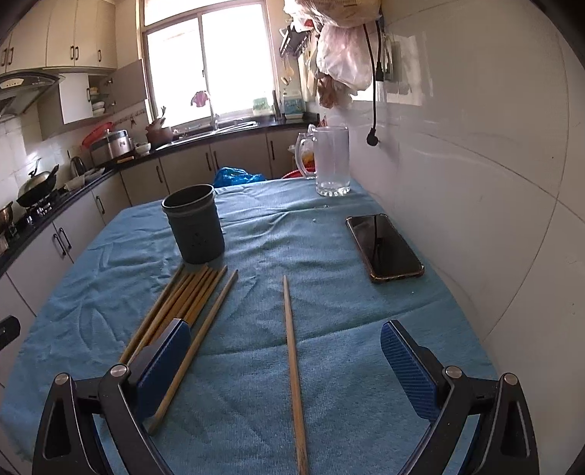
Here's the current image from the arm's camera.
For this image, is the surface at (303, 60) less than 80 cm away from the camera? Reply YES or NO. NO.
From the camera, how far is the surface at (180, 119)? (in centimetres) Close to 175.8 cm.
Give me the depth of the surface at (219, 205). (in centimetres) I'd estimate 52.3 cm.
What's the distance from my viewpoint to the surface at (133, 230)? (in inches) Maybe 18.6 in.
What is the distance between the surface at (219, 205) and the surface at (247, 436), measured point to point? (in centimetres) My estimate is 47.1 cm.
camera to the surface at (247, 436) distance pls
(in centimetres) Estimated at 13.6 cm.
